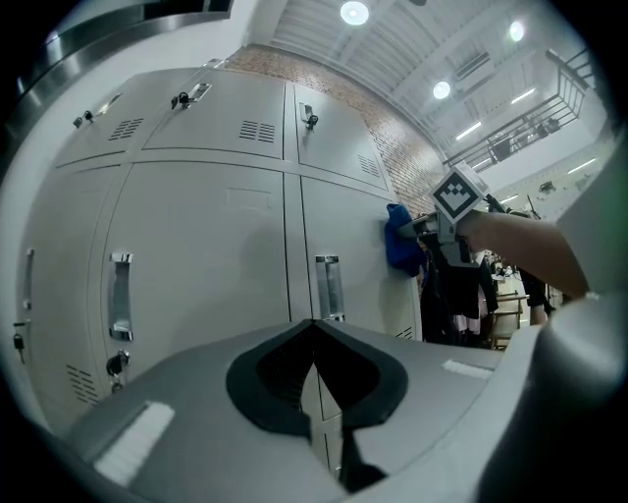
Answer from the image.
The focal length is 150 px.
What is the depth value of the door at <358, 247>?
26.6 cm
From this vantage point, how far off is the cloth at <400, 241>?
29.9 cm
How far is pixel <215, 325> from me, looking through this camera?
14.4 cm
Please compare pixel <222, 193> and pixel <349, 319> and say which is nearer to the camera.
pixel <222, 193>
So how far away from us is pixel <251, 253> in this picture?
18.4 cm
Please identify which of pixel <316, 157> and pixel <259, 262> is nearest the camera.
pixel <259, 262>
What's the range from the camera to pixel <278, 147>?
24.7 cm
